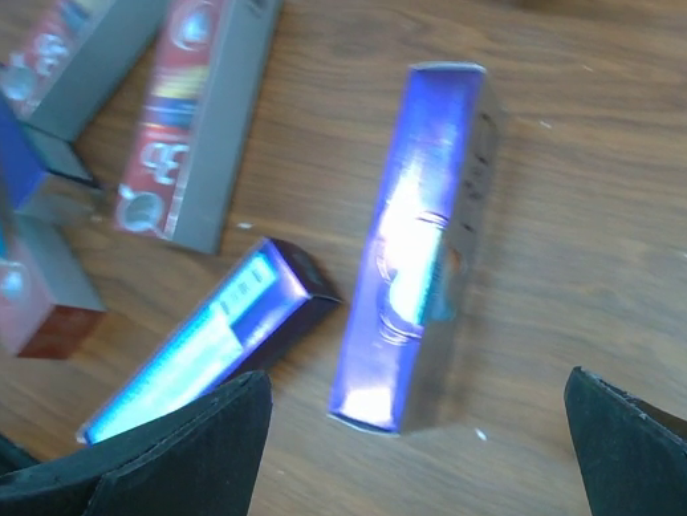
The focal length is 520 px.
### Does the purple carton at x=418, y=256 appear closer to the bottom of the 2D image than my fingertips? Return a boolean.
false

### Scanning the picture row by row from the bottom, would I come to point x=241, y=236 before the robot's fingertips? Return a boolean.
false

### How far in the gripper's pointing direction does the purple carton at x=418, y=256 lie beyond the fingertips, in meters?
0.106 meters

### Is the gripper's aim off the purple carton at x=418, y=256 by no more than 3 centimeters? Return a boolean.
false

